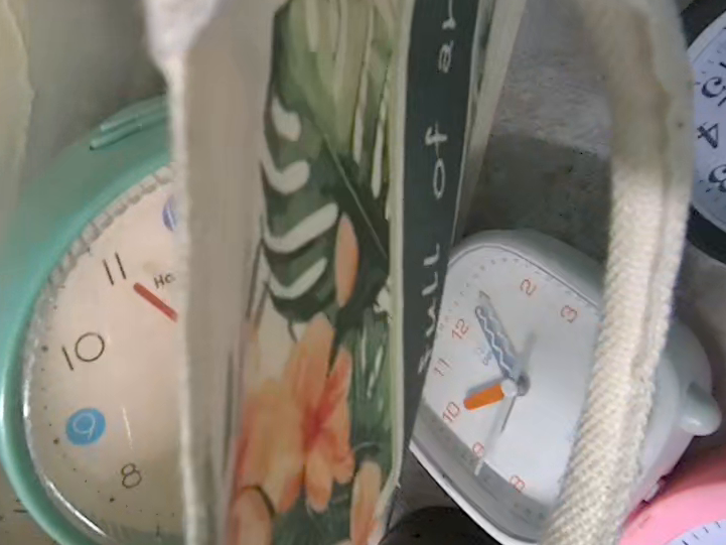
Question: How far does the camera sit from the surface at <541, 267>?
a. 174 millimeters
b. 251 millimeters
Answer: b

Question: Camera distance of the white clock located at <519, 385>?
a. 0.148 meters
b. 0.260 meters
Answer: b

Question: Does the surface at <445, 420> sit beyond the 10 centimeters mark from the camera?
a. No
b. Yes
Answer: b

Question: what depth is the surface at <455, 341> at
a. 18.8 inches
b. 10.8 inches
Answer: b

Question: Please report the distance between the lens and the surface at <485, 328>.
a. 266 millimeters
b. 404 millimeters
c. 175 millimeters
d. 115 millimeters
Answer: a

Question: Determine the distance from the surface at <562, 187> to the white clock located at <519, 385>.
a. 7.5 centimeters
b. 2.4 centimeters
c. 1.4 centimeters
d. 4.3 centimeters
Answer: a

